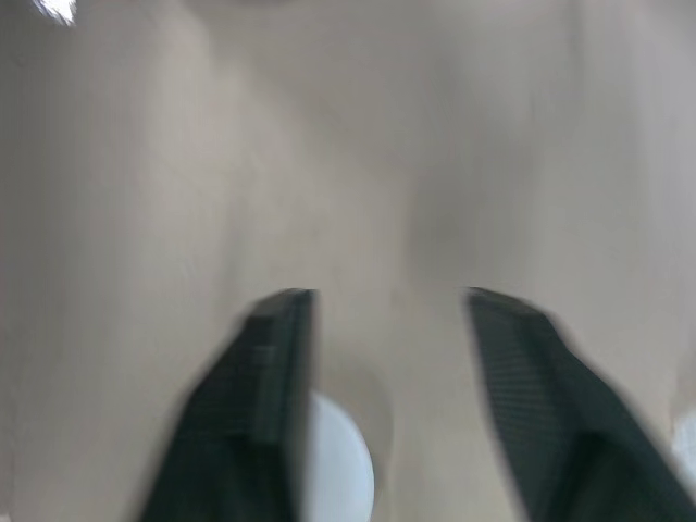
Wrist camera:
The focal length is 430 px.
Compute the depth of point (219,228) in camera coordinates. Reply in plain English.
The distance between the camera and point (219,228) comes out to 6.7 inches.
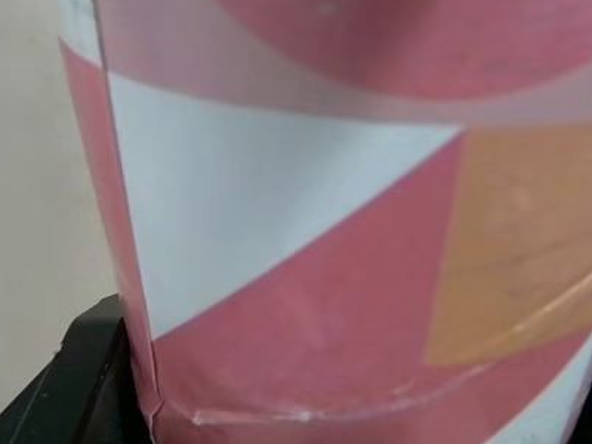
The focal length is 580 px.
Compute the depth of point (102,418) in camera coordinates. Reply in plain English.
The distance between the camera and point (102,418) comes out to 2.5 inches.
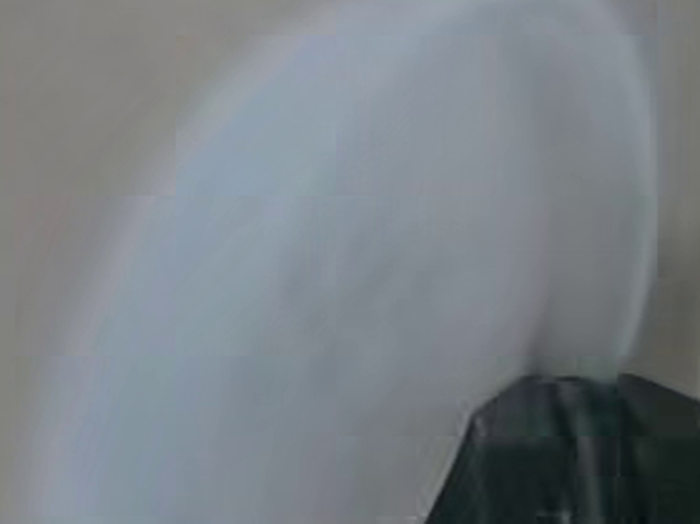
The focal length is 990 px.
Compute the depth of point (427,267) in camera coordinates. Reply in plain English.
The distance between the camera and point (427,267) comes out to 3.4 inches.
